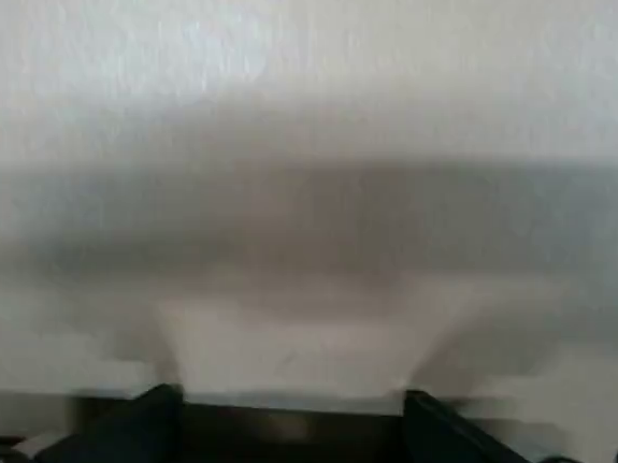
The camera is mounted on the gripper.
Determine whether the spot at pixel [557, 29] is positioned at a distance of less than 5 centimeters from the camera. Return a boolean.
false
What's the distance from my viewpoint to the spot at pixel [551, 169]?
10.7 centimeters
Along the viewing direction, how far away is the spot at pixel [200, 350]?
12.4 centimeters
